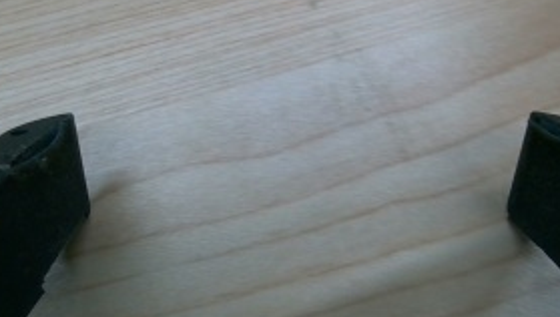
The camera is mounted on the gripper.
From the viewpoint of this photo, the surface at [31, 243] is 2.6 inches away.
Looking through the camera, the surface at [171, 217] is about 3.7 inches away.
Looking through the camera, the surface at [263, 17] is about 4.4 inches away.
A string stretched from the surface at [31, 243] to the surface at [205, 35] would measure 2.6 inches.
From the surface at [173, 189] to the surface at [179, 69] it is 1.2 inches.
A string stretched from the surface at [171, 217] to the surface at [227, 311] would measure 0.9 inches.
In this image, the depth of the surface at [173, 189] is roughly 3.8 inches.
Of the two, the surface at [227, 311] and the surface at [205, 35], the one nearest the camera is the surface at [227, 311].
